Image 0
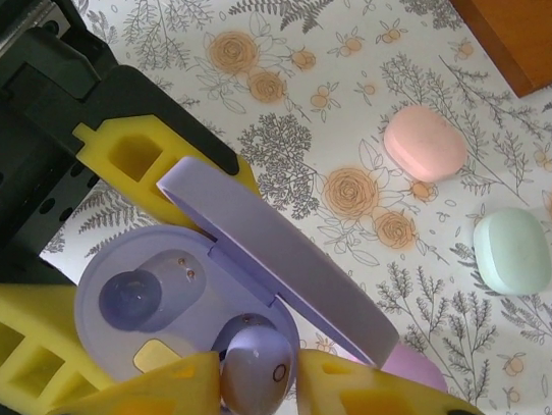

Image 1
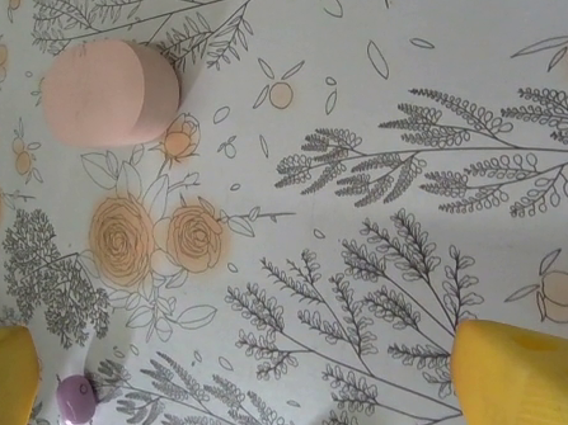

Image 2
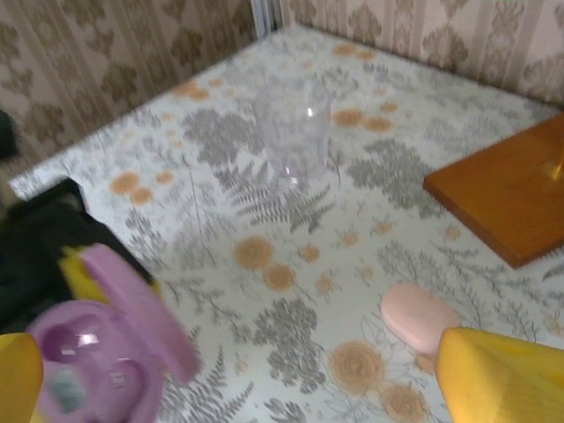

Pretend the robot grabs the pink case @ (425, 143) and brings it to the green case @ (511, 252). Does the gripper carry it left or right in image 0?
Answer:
right
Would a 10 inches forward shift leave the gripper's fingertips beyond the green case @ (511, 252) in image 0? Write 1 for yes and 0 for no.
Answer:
1
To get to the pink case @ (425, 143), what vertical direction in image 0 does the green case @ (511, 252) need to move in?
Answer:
up
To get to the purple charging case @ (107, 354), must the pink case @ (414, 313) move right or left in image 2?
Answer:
left
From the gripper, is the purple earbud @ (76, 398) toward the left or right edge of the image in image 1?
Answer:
left
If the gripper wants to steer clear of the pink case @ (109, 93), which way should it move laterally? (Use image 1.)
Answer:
right
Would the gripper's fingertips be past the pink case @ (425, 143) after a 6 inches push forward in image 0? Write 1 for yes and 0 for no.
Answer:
0
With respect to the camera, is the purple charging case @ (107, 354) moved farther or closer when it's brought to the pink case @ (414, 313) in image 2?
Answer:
farther
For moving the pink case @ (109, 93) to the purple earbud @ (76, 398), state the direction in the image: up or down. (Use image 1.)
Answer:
down
